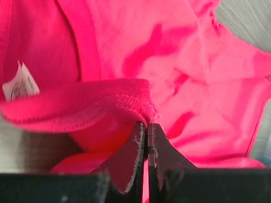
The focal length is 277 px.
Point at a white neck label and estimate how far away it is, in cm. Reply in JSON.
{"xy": [20, 83], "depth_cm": 18.6}
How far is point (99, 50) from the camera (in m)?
0.229
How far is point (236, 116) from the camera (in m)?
0.506
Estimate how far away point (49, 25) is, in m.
0.195
